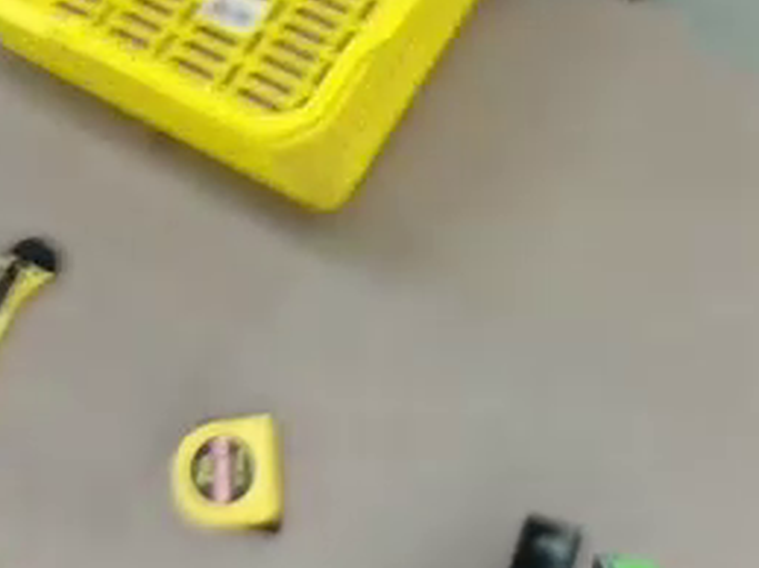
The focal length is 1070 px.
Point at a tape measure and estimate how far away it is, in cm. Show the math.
Location: (224, 472)
Edges: (228, 420), (228, 528)
Size in the image = 528 - 420 = 108 px
Physical size ≈ 6.0 cm
Distance = focal length * physical size / size in the image = 1070 * 6.0 / 108 = 59.4 cm
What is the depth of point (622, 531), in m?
0.553
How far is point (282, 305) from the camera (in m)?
0.630
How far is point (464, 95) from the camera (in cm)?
65.7
